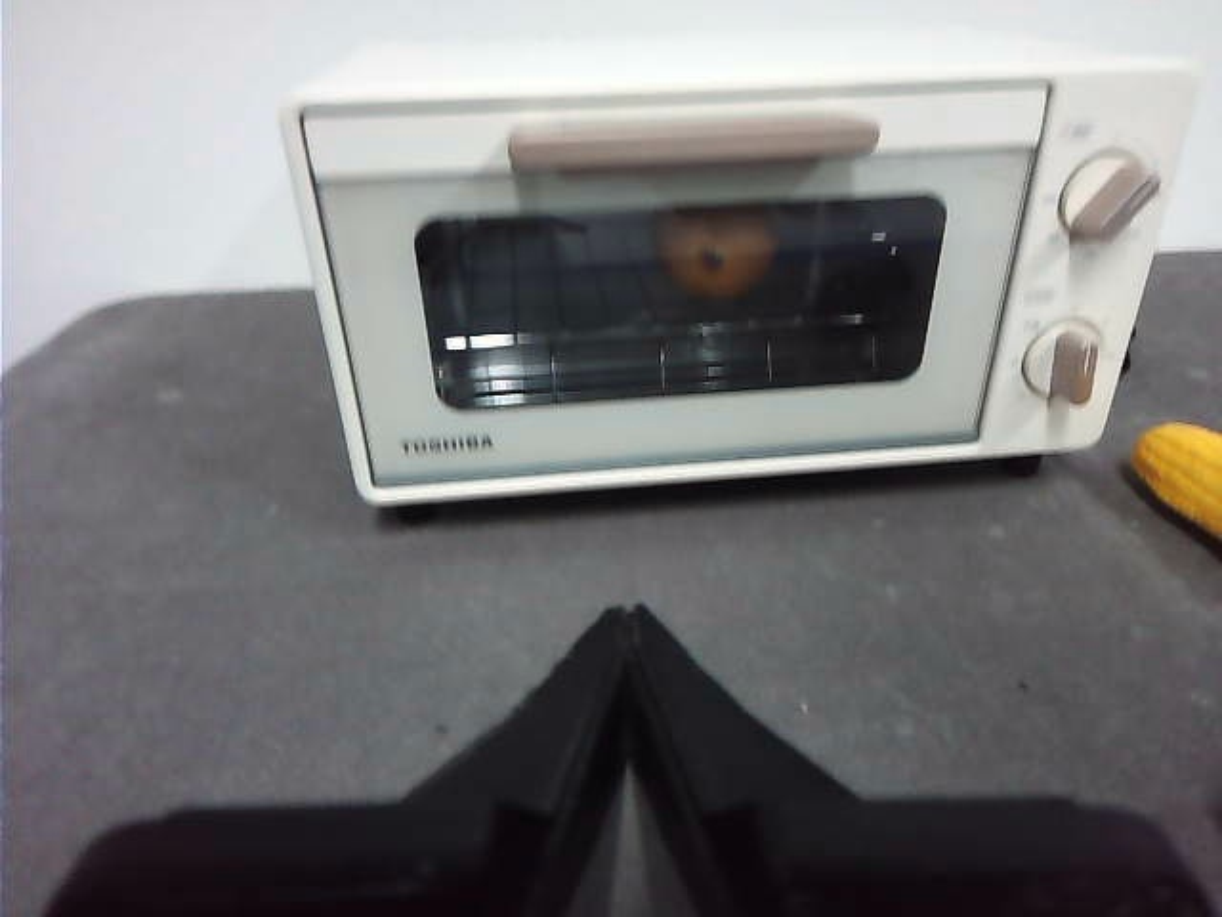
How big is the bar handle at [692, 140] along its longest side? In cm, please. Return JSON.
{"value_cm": 13.5}
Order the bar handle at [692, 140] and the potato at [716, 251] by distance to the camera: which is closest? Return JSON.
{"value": "bar handle"}
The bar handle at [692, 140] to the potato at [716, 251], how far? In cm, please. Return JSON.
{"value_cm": 5.8}
